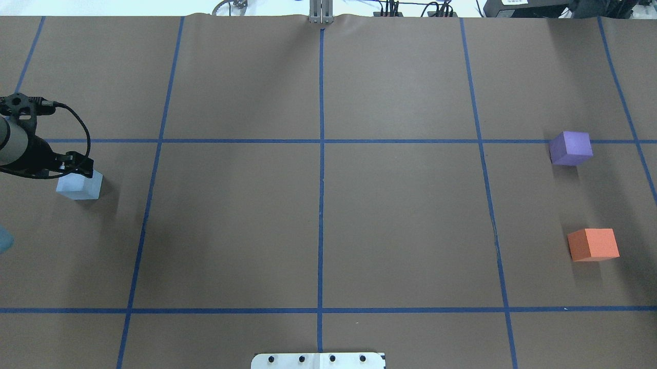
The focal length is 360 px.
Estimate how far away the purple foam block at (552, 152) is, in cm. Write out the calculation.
Actual span ≈ 6.2 cm
Edge pixels: (550, 140), (553, 164)
Span in pixels = √((553 - 550)² + (164 - 140)²) = 24 px
Distance = focal length · actual span / span in pixels = 360 · 6.2 / 24 = 93.0 cm
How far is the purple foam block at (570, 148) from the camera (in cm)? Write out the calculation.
Actual span ≈ 7.8 cm
Edge pixels: (570, 131), (570, 164)
Span in pixels = 164 - 131 = 33 px
Distance = focal length · actual span / span in pixels = 360 · 7.8 / 33 = 85.1 cm
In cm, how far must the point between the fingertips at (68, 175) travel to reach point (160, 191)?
18.1
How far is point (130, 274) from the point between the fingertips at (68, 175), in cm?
24.8
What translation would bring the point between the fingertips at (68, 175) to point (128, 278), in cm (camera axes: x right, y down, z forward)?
11.7, 22.2, 1.7
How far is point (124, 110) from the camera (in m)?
0.927
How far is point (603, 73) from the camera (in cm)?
98.5
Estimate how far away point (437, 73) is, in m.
0.979
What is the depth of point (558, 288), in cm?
78.6
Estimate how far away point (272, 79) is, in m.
0.964
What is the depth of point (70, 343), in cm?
72.8
